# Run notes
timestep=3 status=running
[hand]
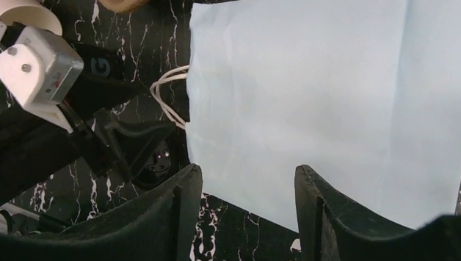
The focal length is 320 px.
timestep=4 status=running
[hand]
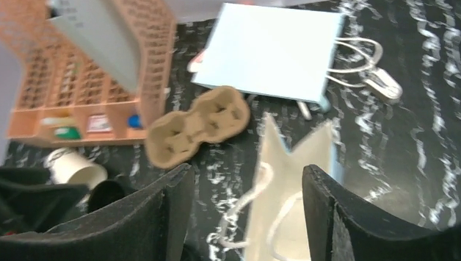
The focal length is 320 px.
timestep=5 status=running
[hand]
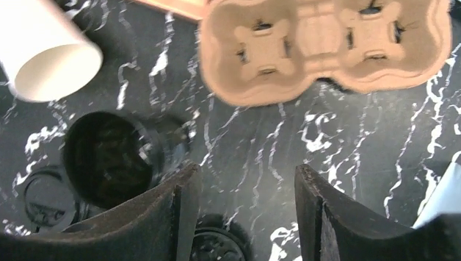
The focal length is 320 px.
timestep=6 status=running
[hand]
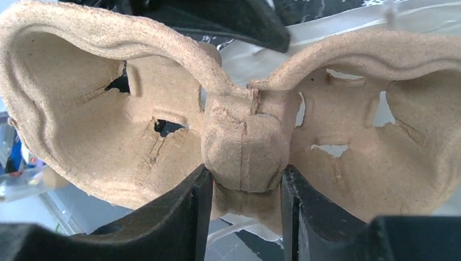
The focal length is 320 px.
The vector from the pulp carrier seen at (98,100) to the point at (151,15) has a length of 51 mm.
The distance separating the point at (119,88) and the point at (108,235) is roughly 119 mm.
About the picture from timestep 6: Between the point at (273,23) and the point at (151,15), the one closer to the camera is the point at (273,23).
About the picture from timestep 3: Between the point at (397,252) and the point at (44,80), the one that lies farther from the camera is the point at (44,80).
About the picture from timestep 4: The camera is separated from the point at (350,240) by 72 mm.
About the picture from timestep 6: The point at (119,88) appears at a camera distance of 173 mm.
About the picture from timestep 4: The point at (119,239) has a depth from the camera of 76 mm.
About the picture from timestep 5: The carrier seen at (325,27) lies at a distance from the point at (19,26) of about 280 mm.
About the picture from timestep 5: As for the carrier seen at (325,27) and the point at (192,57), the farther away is the point at (192,57).
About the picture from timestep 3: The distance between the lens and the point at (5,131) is 283 mm.
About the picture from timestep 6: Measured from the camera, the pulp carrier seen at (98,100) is 165 mm away.
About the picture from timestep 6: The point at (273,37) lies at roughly 153 mm from the camera.
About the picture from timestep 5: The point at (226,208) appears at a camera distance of 363 mm.
